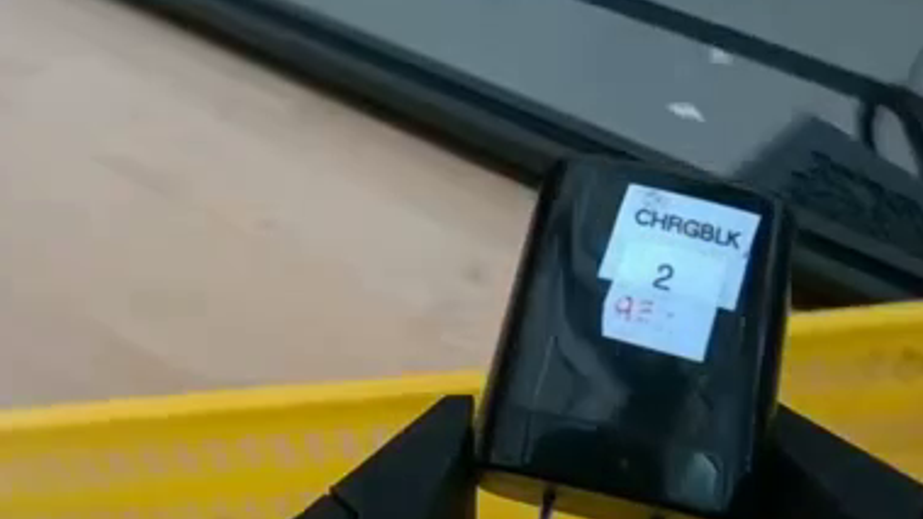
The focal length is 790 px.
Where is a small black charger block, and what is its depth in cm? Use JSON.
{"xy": [629, 398], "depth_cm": 8.4}
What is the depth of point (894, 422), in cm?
19.7
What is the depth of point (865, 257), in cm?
22.8
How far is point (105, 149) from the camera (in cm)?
27.6
